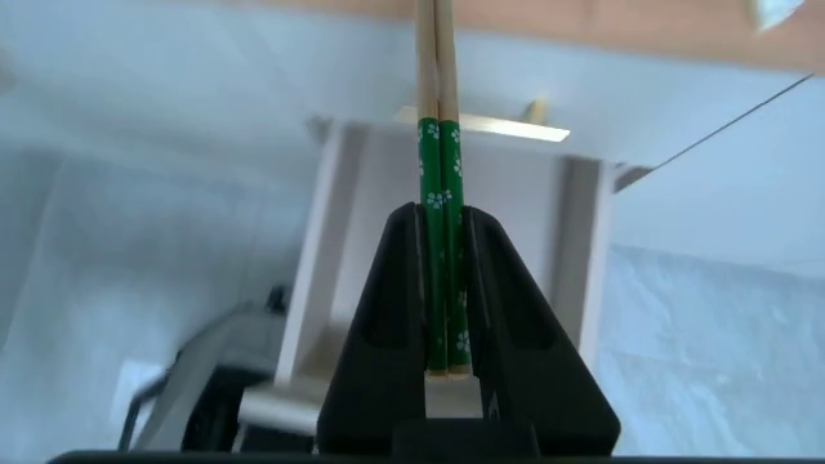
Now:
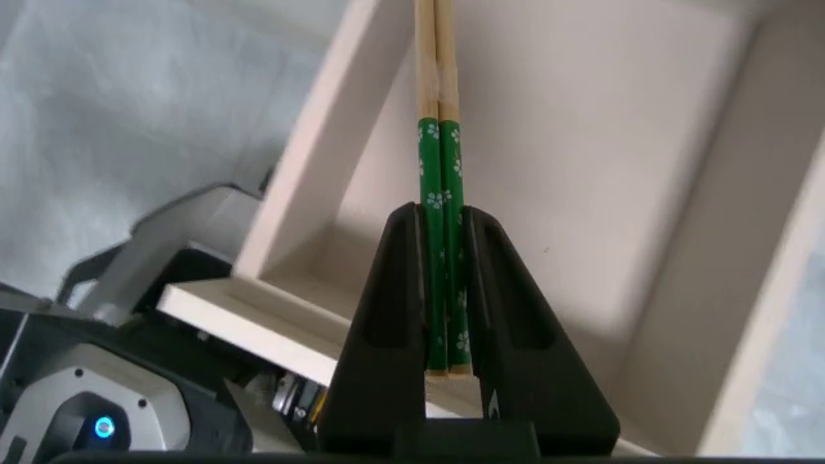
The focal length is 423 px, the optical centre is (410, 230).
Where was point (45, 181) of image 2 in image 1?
[85, 330]
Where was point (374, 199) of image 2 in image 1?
[353, 304]
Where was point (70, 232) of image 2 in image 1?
[111, 369]
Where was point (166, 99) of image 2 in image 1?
[175, 243]
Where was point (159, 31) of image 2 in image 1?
[161, 190]
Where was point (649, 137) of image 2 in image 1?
[527, 222]
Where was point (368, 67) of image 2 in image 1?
[330, 231]
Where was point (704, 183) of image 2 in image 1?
[564, 249]
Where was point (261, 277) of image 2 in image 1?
[290, 380]
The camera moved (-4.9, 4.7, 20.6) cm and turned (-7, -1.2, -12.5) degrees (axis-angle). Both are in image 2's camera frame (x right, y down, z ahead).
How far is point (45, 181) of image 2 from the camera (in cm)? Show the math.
Match in image 1: (85, 330)
Lens distortion: small
Corrected for the turn = (85, 330) rotated by (7, 1.2, 12.5) degrees = (94, 207)
Parallax in x = 94 − 45 = 49 px
Pixels from centre = 94 − 410 = -316 px
Depth = (focal length × move right − pixels from centre × move ahead) / parallax = (423 × (-4.9) − (-316) × 20.6) / 49 = (-2072.7 − (-6509.6)) / 49 = 4436.9 / 49 = 90.5 cm
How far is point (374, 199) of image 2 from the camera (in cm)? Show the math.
Match in image 1: (353, 304)
Lens distortion: small
Corrected for the turn = (353, 304) rotated by (7, 1.2, 12.5) degrees = (354, 239)
Parallax in y = 239 − 199 = 40 px
Pixels from centre = 239 − 230 = 9 px
Depth = (focal length × move down − pixels from centre × move ahead) / parallax = (423 × 4.7 − 9 × 20.6) / 40 = (1988.1 − 185.4) / 40 = 1802.7 / 40 = 45.1 cm
